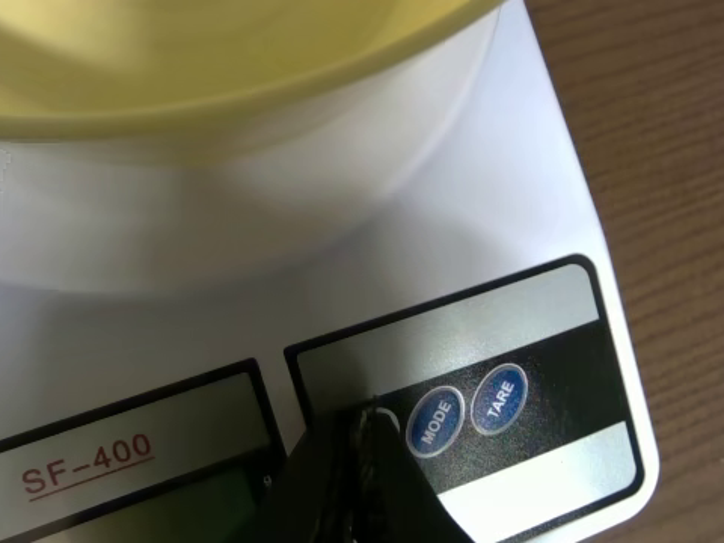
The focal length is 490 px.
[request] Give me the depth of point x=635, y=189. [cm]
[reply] Roughly 13.3cm from the viewpoint.
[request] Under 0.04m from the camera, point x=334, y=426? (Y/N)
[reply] N
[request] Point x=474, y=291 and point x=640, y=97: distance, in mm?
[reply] Roughly 83mm in a straight line.
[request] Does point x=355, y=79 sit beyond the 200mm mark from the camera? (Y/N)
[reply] N
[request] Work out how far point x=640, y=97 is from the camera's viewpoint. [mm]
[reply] It's roughly 136mm from the lens.
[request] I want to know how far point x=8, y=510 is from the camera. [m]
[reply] I'd say 0.086m.
